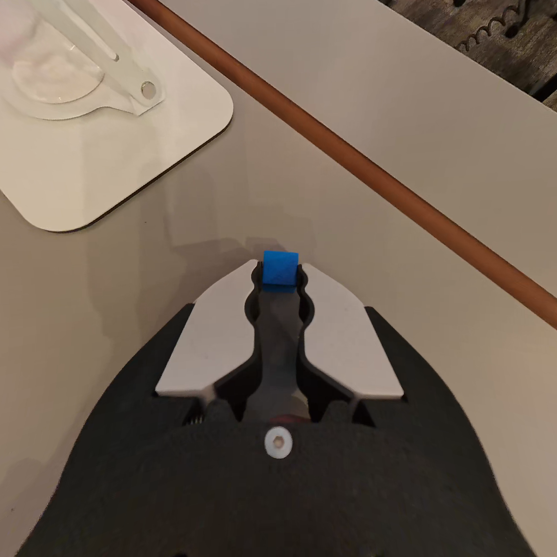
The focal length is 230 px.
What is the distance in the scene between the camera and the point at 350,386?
0.215 feet

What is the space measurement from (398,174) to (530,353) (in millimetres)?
148

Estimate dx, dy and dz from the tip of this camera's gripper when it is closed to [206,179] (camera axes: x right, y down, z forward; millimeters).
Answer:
(-52, -64, 25)

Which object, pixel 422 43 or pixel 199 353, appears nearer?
pixel 199 353

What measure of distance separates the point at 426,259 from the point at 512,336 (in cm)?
7.1

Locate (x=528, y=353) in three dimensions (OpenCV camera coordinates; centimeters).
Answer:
(15.9, 4.8, 14.8)

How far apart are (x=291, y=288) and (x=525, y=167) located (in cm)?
21.6

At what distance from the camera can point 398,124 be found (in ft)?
0.629

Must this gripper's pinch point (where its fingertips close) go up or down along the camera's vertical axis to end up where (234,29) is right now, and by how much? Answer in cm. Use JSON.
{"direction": "up", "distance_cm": 21.6}

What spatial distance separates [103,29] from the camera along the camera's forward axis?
0.404 ft

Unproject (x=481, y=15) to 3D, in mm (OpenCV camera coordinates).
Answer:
(1263, -1634, 1452)

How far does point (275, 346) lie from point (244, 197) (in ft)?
0.344

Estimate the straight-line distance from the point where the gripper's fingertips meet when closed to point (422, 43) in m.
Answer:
0.261

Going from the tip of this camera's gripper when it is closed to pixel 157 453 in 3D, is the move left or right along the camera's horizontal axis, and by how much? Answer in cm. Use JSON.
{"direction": "left", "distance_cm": 2.5}

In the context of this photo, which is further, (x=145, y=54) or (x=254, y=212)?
(x=145, y=54)

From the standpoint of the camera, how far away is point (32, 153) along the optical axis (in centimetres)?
16.3

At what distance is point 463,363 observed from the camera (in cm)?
14.5

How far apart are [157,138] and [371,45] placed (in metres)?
0.210

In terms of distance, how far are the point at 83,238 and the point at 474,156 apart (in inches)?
11.62

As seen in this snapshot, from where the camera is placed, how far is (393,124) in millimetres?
192

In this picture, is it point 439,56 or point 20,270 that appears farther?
point 439,56

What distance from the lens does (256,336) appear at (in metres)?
0.080

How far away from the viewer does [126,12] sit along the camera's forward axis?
20.2 centimetres

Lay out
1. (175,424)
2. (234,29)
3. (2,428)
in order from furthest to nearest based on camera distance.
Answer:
(234,29)
(2,428)
(175,424)

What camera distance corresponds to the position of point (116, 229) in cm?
15.6

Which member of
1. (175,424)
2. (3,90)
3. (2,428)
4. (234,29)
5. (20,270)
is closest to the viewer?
(175,424)

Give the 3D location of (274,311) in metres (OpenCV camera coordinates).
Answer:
(-0.003, 0.021, 0.148)
